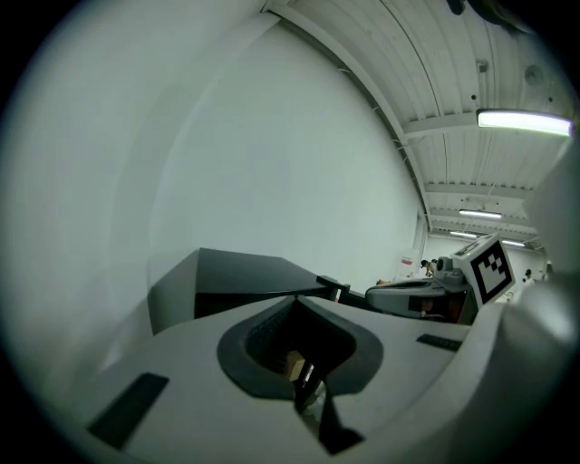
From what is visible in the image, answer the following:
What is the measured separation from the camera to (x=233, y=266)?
355 millimetres

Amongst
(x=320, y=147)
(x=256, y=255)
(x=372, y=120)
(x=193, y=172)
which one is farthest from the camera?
(x=372, y=120)

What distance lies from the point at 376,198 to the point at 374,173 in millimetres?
235

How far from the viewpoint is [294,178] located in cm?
66.2

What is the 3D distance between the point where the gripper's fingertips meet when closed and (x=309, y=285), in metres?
0.263

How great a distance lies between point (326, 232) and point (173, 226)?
0.775m

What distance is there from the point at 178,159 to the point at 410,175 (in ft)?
10.402

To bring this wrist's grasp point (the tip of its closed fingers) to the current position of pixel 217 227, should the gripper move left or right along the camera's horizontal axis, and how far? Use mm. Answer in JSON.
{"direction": "left", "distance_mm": 294}

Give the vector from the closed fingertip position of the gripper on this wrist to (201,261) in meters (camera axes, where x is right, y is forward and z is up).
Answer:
(-0.249, 0.215, -0.027)

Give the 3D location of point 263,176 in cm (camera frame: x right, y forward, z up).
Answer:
(-12.4, 56.9, 24.4)

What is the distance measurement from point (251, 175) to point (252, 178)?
16mm

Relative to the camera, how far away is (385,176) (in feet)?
4.181

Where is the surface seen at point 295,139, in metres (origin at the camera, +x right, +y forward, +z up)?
(0.022, 0.631, 0.481)

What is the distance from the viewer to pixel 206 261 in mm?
333

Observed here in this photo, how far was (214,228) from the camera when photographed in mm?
488

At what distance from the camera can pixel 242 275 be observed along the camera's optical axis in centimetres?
31.2

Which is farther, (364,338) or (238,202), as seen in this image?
(238,202)

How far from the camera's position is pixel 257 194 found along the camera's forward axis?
0.568 metres

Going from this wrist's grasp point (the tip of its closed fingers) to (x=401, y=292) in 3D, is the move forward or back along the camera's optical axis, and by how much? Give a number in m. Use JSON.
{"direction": "forward", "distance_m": 0.023}

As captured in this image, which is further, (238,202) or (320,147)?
(320,147)

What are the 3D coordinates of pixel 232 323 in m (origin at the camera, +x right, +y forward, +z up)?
(-0.031, 0.061, -0.049)

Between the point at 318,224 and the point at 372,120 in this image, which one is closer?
the point at 318,224

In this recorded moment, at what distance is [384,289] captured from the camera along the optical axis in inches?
6.10

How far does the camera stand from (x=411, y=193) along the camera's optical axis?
79.96 inches

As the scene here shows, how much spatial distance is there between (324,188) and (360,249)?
0.655m

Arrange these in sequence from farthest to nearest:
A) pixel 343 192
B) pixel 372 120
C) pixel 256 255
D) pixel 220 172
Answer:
pixel 372 120 → pixel 343 192 → pixel 256 255 → pixel 220 172
